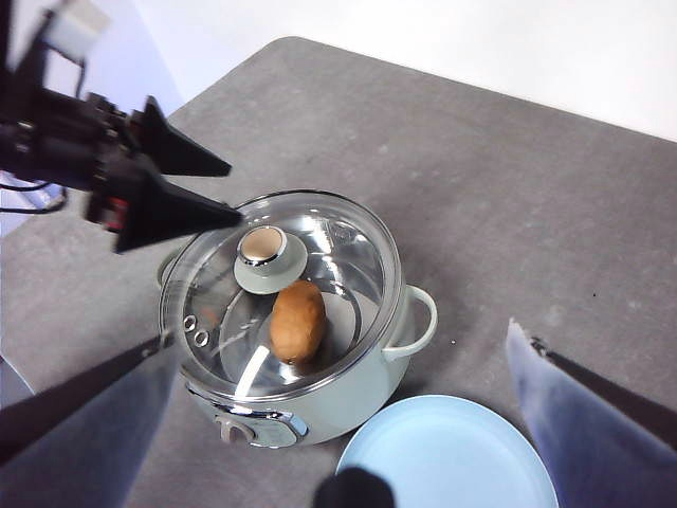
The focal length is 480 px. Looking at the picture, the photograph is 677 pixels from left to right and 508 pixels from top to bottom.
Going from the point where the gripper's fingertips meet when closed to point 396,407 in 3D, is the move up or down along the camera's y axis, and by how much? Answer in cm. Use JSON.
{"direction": "down", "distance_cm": 13.2}

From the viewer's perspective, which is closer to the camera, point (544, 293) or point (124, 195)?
point (124, 195)

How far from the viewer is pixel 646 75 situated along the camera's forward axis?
0.630m

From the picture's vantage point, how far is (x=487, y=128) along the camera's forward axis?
74.6cm

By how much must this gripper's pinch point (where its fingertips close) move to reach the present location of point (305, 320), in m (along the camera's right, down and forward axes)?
(-0.041, 0.041, 0.338)

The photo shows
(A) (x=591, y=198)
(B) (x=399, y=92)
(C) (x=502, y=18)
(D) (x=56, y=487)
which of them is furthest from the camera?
(B) (x=399, y=92)

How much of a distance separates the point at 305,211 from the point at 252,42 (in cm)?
80.2

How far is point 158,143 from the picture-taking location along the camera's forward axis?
0.401 metres

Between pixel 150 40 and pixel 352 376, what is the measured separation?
1.444m

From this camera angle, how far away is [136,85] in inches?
59.83

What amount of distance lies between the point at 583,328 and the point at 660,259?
0.441 feet

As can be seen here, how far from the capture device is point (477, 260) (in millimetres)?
602

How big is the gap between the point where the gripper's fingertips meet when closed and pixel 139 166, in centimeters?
25.4

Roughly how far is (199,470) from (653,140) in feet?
2.359

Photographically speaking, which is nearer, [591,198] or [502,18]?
[591,198]

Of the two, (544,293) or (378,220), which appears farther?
(544,293)

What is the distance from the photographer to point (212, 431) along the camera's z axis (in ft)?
1.732

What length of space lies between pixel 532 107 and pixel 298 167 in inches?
15.07

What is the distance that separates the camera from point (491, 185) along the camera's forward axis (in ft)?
2.208

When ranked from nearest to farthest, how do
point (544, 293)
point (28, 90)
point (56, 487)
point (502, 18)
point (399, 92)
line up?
1. point (56, 487)
2. point (28, 90)
3. point (544, 293)
4. point (502, 18)
5. point (399, 92)

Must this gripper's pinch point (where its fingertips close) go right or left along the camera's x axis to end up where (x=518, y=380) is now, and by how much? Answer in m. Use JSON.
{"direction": "right", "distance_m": 0.045}

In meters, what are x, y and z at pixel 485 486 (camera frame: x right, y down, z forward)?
(0.129, 0.218, 0.447)

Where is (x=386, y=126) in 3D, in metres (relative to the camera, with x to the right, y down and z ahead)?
(0.066, -0.209, 0.792)

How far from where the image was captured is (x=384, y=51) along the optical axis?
2.966 feet

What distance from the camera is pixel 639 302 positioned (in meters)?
0.530

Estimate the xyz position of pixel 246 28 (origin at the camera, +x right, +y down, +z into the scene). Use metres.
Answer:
(-0.236, -0.531, 1.134)

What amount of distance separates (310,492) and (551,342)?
11.73 inches
